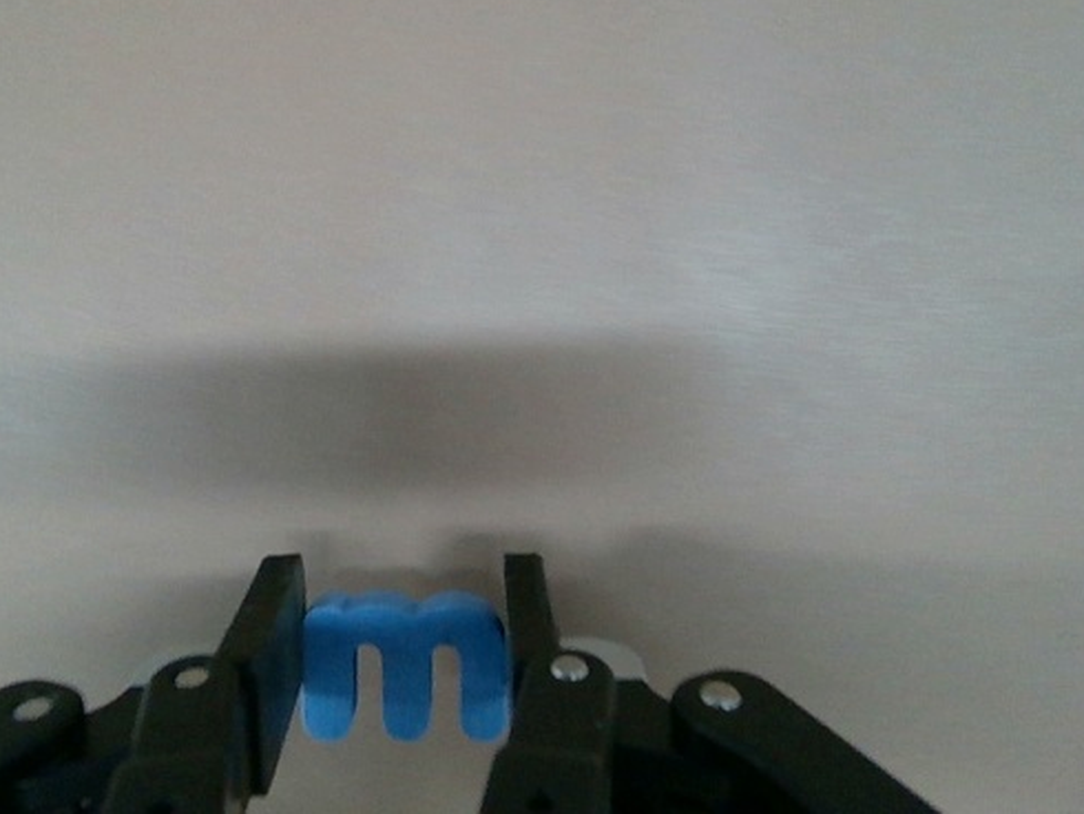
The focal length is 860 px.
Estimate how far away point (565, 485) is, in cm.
17.6
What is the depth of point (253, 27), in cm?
19.3
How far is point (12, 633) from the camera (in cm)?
18.7
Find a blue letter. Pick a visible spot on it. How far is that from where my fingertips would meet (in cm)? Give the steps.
Where the fingertips would meet: pixel (401, 598), depth ≈ 16.4 cm
Blue letter: pixel (403, 664), depth ≈ 14.2 cm
Forward = object depth − fingertip depth = 14.2 − 16.4 = -2.2 cm
Right of the fingertips ≈ 0.2 cm
Down from the fingertips ≈ 0.3 cm
Straight-line distance = √(forward² + right² + down²) = √((-2.2)² + 0.2² + 0.3²) = 2.2 cm
